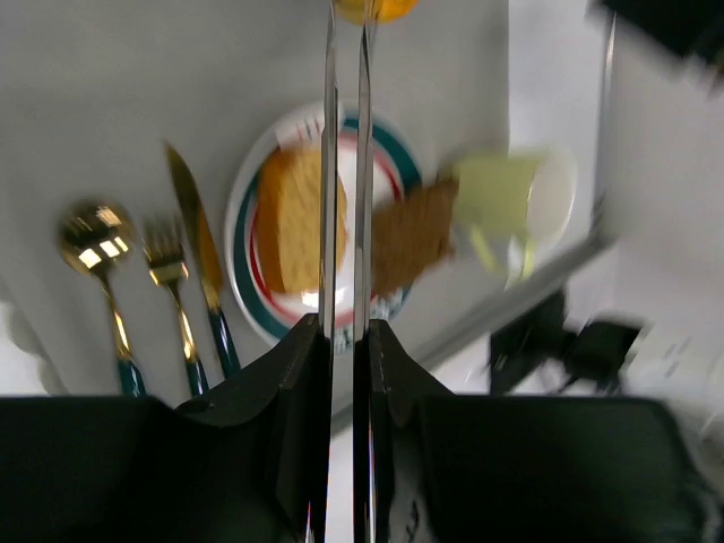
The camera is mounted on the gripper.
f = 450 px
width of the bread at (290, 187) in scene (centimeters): 4.4
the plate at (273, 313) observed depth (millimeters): 344
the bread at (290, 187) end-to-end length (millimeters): 102
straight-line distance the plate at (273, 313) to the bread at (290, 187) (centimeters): 10.1
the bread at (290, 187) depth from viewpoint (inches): 11.9
